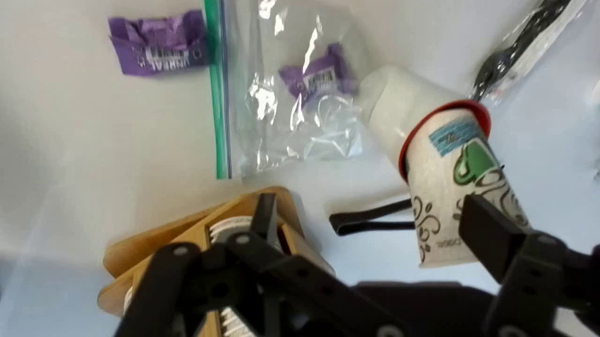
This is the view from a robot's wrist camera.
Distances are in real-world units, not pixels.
I'd like to know the distance between pixel <544, 178> and pixel <562, 76>.
approx 19.2 centimeters
How much distance separates the camera from pixel <548, 194>?
About 59.5 centimeters.
For pixel <544, 178> and pixel <157, 27>, whose distance to the camera is larger?
I think pixel <544, 178>.
In three-dimensional space, how far apart are pixel <560, 126> and pixel <157, 27>?
Somewhere around 53.4 centimeters.
From where this photo was taken, how far away is pixel <562, 76>?
I'd estimate 43.4 centimeters.
Give me the range from the camera to pixel <580, 283>.
Approximately 11.1 centimeters.
Pixel <580, 283> to pixel <88, 178>, how far?
About 35.5 centimeters.
What's the depth of pixel <560, 126> in this frame?
About 49.2 centimeters from the camera.
